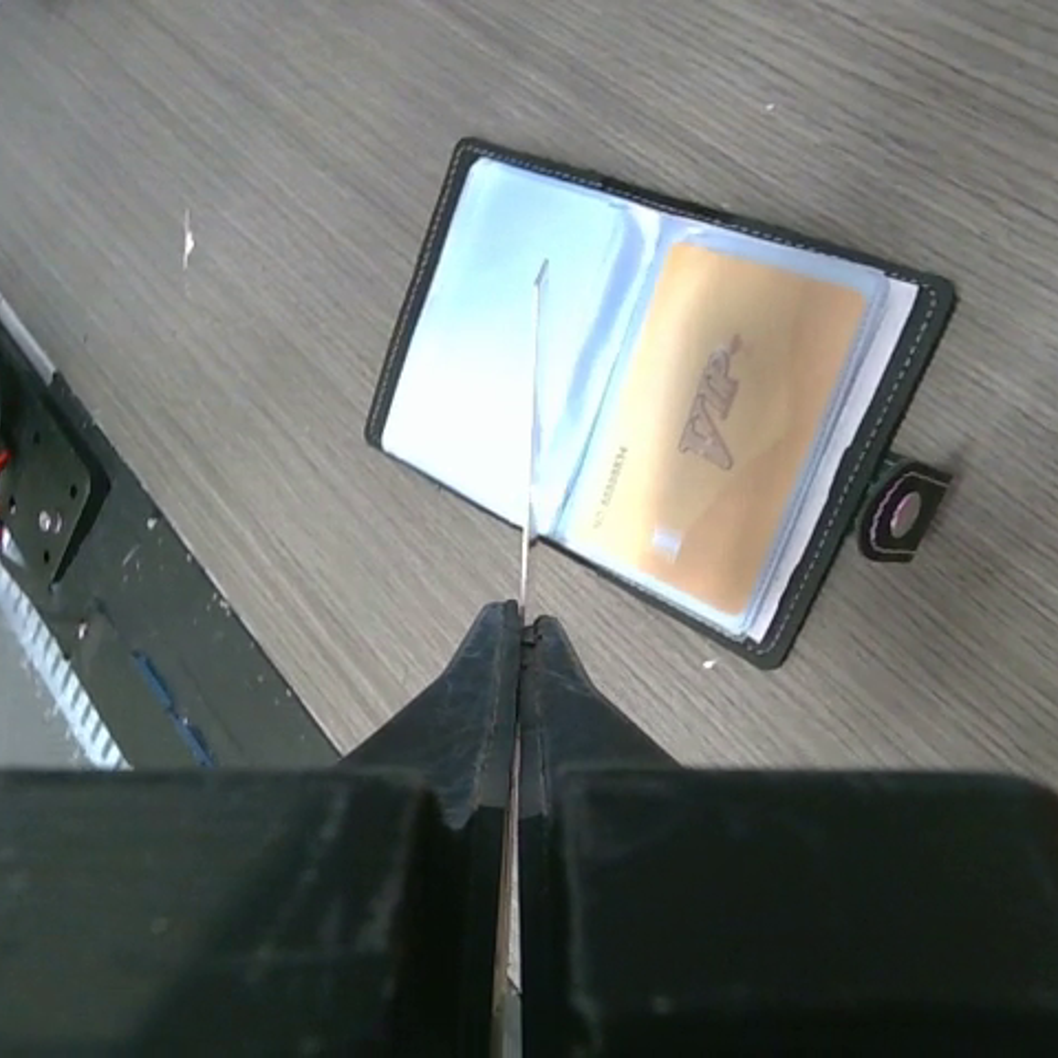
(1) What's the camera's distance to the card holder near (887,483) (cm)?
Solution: approximately 16.5 centimetres
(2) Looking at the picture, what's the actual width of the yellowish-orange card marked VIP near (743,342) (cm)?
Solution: approximately 5.4 centimetres
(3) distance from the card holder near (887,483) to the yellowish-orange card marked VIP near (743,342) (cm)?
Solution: approximately 6.6 centimetres
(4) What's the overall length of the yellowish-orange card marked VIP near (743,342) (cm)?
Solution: approximately 8.5 centimetres
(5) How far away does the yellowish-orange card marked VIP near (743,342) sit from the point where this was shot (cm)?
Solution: approximately 21.7 centimetres
